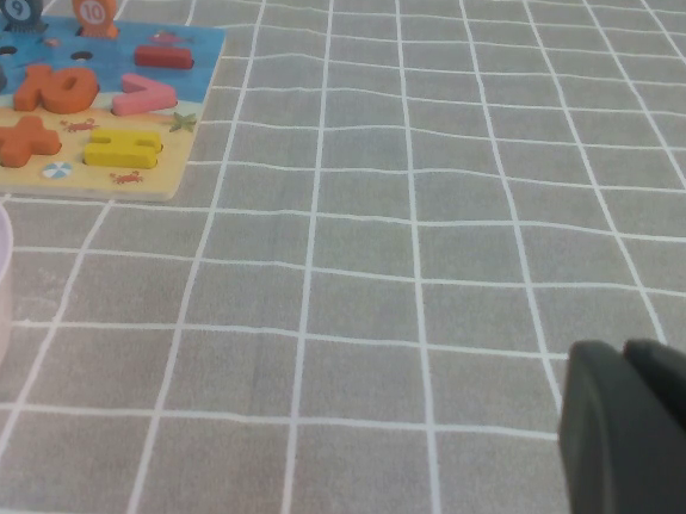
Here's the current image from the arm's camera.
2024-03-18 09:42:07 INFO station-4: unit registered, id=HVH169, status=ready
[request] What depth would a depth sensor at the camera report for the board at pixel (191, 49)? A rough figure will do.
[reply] 46 centimeters
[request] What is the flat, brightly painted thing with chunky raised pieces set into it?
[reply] Puzzle
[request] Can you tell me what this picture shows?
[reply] A colourful children's puzzle board with raised pieces sits at the upper left of a grey cloth with a white grid pattern, with part of a pale rounded object at the left edge and dark gripper fingers at the lower right.
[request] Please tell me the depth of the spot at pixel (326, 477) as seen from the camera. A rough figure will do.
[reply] 24 centimeters
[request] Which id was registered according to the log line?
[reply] The registered id is HVH169.
